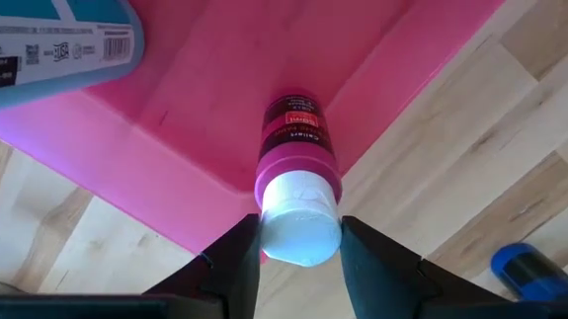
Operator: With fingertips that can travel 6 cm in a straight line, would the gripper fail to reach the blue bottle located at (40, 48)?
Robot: yes
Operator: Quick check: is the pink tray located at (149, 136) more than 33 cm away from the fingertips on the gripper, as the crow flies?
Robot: no
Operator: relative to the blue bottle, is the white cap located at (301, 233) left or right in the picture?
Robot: right
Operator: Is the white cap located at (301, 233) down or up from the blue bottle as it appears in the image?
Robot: down
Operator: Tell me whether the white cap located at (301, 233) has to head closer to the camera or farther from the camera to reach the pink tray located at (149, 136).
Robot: farther
